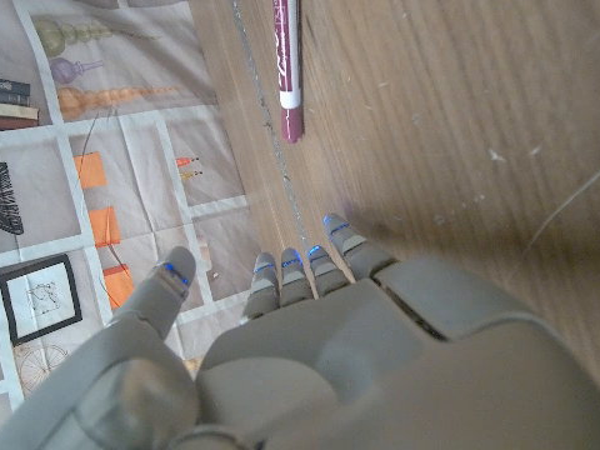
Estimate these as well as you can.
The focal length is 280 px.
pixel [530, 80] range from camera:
9 centimeters
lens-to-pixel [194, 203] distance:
52 centimeters
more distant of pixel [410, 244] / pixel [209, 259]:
Pixel [209, 259]
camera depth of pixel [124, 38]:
52 centimeters
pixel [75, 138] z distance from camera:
47 centimeters
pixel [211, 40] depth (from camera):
46 centimeters
